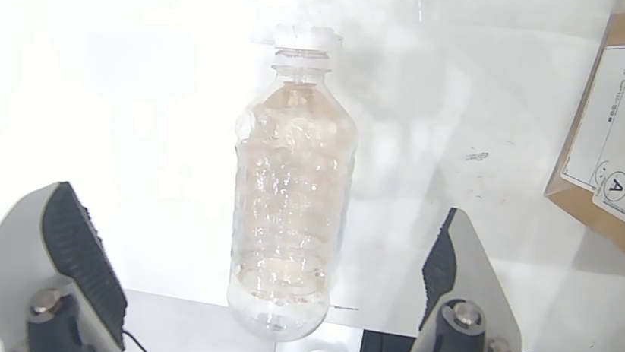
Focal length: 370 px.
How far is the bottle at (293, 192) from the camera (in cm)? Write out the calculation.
Physical size ≈ 16.8 cm
Opposite edges: (285, 342), (301, 48)
Apparent size = √((301 − 285)² + (342 − 48)²) = 294 px
Depth = focal length × physical size / apparent size = 370 × 16.8 / 294 = 21.1 cm
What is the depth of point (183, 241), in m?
0.280
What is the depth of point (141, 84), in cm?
24.0
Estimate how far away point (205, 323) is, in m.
1.127
